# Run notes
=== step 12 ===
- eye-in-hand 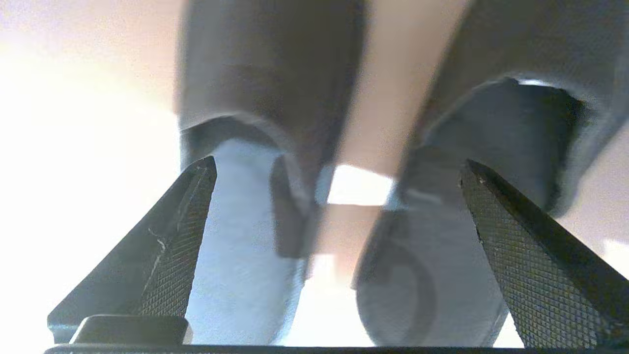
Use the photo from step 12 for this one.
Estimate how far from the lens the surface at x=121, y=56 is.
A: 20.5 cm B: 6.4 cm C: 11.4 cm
A
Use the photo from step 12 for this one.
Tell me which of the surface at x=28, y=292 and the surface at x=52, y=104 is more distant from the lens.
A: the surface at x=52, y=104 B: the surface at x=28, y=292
B
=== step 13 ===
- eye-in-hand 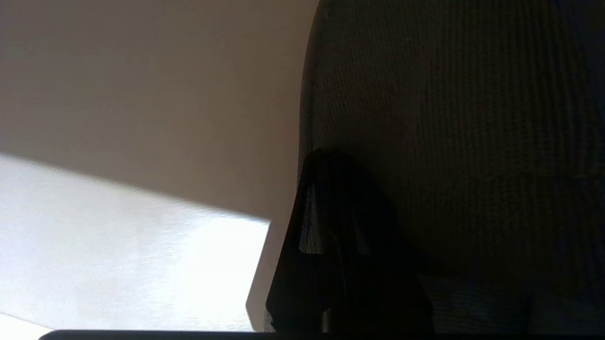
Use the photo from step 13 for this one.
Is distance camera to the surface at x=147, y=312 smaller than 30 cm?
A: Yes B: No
A
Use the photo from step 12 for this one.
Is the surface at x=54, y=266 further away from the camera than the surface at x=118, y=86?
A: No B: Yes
B
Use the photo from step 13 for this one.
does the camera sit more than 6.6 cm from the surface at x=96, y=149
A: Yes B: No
A
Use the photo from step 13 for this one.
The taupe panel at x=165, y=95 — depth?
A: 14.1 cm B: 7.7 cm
A
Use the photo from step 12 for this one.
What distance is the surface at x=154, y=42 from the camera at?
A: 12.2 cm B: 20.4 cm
B
